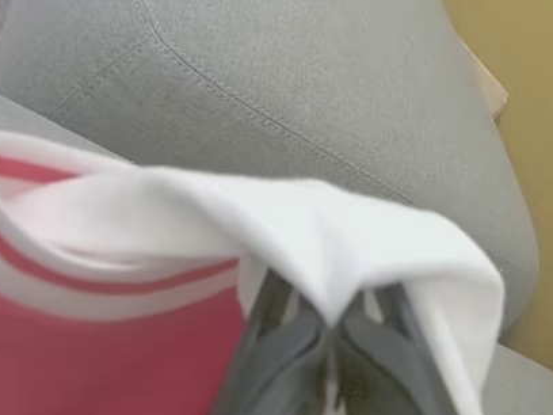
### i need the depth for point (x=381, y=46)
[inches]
Maybe 26.1 inches.

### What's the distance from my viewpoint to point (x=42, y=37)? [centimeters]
Its depth is about 51.0 centimeters.

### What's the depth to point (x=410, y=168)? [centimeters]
About 59.1 centimeters.

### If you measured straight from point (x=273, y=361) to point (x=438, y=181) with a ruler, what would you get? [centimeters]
Around 56.3 centimeters.

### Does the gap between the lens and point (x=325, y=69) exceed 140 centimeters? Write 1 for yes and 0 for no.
0

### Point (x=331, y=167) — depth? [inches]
About 21.2 inches from the camera.

